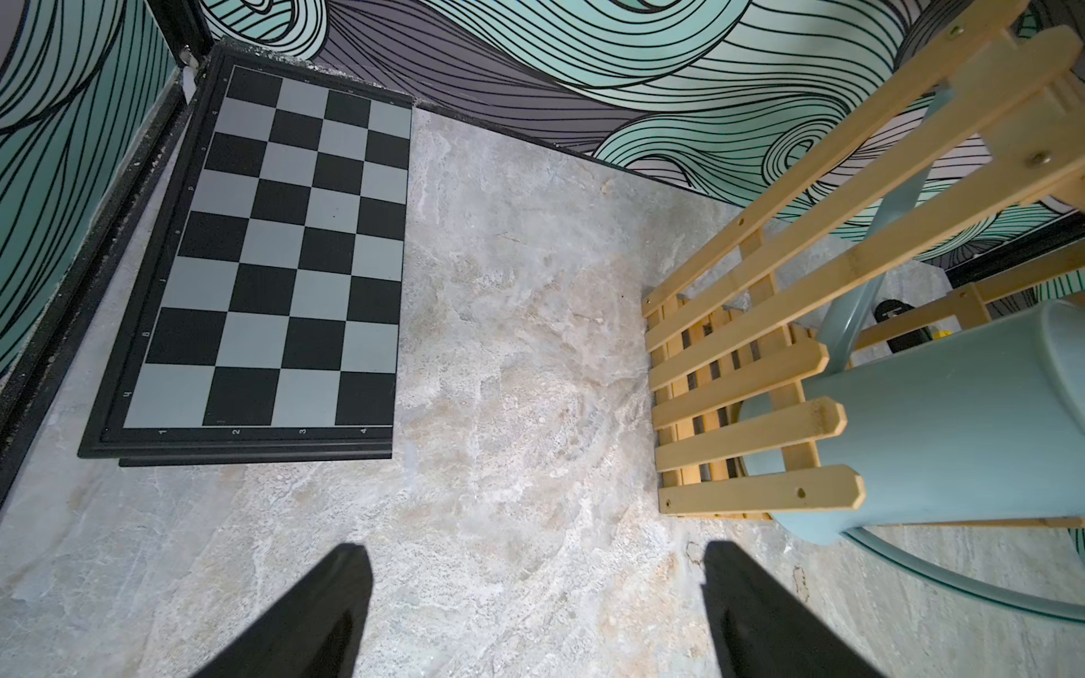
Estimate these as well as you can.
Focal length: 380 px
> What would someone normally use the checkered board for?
It is normally used for playing board games such as chess or checkers.
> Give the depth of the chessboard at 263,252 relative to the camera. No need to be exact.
Roughly 27cm
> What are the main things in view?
A checkered board, a slatted wooden rack, a pale blue-green container, patterned panels and dark gripper jaws.
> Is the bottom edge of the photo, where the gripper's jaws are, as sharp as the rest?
No, the dark jaws at the bottom edge look blurry, while most of the scene is fairly sharp.
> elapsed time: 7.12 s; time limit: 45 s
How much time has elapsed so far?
So far, 7.12 s have elapsed.
